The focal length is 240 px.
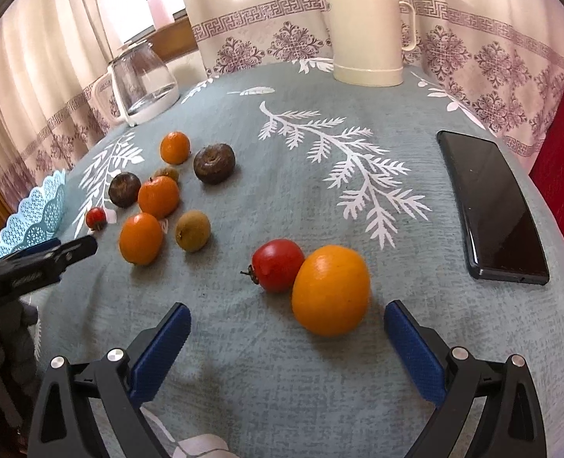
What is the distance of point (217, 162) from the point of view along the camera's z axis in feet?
0.668

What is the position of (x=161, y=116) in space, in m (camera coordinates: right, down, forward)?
(-0.252, -0.236, 0.415)

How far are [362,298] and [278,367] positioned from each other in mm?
53

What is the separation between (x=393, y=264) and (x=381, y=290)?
0.061ft

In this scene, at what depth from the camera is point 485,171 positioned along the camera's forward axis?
14.7cm

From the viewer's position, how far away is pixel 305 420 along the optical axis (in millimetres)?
83

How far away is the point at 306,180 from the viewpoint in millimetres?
187

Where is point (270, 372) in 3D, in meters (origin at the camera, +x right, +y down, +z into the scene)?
(-0.006, 0.070, 0.102)

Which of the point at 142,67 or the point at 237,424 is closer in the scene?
the point at 237,424

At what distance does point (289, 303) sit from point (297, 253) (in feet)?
0.094

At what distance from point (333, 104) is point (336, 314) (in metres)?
0.268

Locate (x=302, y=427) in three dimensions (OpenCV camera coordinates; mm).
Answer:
(9, 90, 80)

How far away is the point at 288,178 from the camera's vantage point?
0.193m

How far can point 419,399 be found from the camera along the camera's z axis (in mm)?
76

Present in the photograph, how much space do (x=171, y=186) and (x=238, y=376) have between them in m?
0.161

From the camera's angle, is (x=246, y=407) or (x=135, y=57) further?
(x=135, y=57)

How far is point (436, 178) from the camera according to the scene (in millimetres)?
163

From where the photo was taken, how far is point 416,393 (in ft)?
0.258

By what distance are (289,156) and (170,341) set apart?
0.178 m

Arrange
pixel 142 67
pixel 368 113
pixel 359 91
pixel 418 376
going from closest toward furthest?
1. pixel 418 376
2. pixel 368 113
3. pixel 359 91
4. pixel 142 67

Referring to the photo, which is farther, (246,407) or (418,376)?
(246,407)

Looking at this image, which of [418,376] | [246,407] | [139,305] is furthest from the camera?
[139,305]

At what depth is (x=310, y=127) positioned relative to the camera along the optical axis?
0.243 meters
